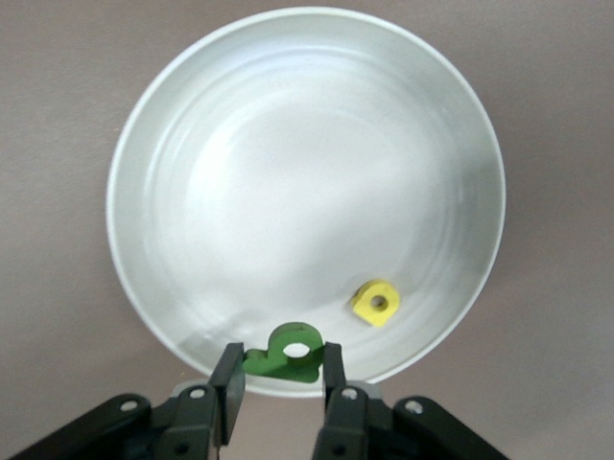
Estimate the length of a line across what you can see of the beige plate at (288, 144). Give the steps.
True size ≈ 19.5 cm
Edges: (107, 183), (505, 203)
Size in pixels = sqrt((505 - 107)^2 + (203 - 183)^2) = 399 px
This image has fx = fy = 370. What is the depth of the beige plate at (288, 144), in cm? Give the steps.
Distance from the camera = focal length * true size / size in pixels = 370 * 19.5 / 399 = 18.1 cm
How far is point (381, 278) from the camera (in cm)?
21.9
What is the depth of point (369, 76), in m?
0.182
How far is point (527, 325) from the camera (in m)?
0.245
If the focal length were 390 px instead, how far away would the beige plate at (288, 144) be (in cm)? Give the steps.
Distance from the camera = focal length * true size / size in pixels = 390 * 19.5 / 399 = 19.1 cm
